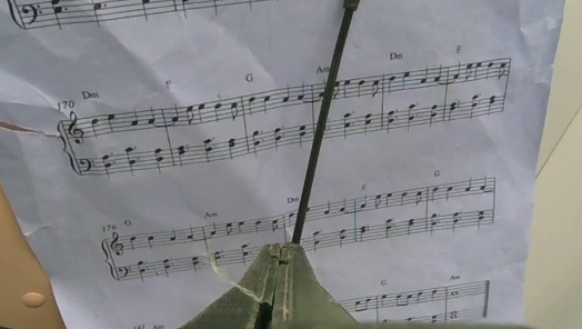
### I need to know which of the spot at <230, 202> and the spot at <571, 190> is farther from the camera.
The spot at <571, 190>.

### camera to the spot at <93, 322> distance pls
216 millimeters.

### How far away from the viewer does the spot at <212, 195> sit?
197 millimeters.

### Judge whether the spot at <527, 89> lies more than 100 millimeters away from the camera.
Yes.

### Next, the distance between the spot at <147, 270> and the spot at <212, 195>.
48 millimeters.

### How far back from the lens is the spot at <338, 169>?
203 millimeters.

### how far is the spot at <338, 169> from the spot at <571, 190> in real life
551 millimeters.

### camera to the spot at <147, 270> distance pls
209 millimeters.

